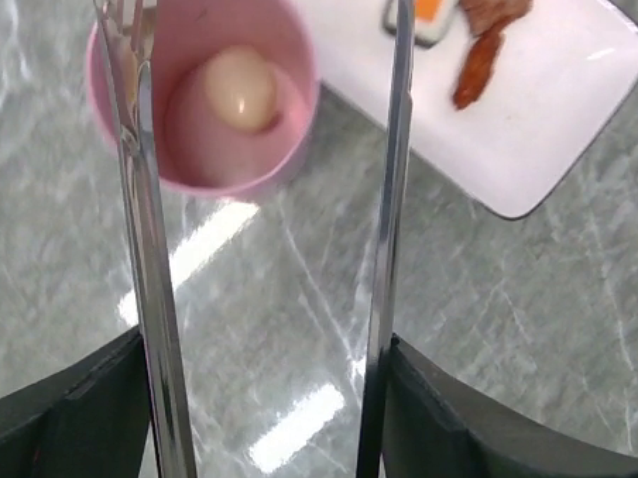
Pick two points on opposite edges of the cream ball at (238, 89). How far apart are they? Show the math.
Real size ≈ 4.7 cm
Opposite edges: (205, 89), (277, 89)
Size in pixels = 277 − 205 = 72 px
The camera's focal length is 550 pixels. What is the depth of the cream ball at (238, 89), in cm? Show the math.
Depth = focal length × real size ÷ size in pixels = 550 × 4.7 ÷ 72 = 35.9 cm
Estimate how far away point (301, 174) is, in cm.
40.2
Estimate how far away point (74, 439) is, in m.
0.093
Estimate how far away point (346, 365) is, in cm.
41.8
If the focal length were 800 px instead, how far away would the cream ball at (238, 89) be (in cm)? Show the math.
Depth = focal length × real size ÷ size in pixels = 800 × 4.7 ÷ 72 = 52.2 cm
